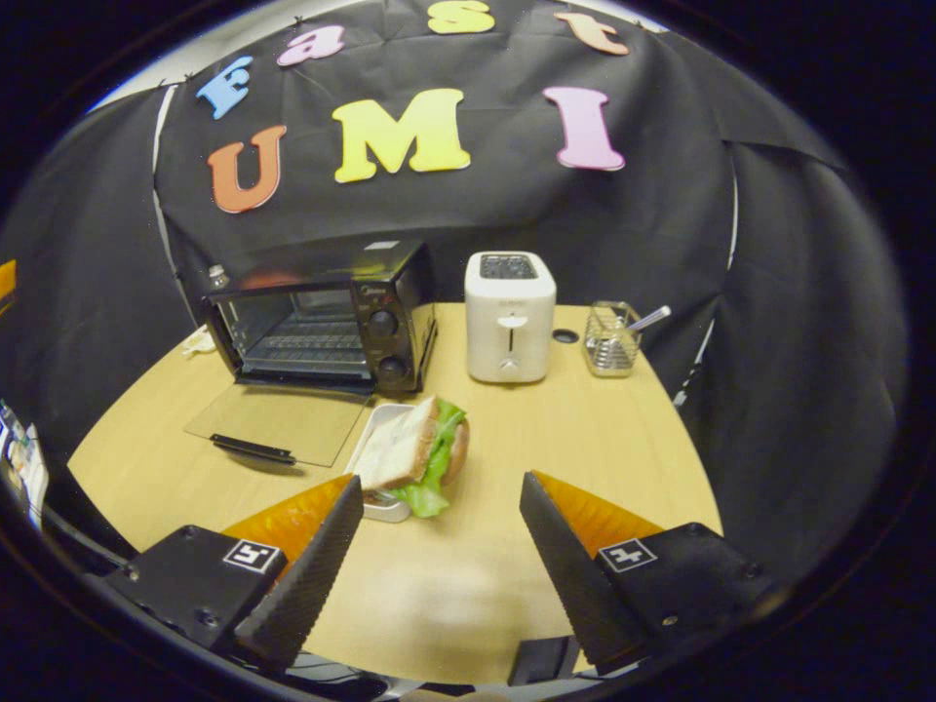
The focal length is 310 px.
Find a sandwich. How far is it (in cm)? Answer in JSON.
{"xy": [404, 474], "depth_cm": 22.4}
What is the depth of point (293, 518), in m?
0.09
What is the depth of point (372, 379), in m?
0.42
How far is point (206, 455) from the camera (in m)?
0.34
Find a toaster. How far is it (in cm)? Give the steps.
Position in the image: (508, 281)
Endpoints: (466, 317), (552, 317)
Span in the image = 552 - 466 = 86 px
Physical span ~ 11.2 cm
Depth = focal length * physical span / span in the image = 310 * 11.2 / 86 = 40.4 cm
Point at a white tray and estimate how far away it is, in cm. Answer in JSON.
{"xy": [391, 513], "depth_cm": 25.4}
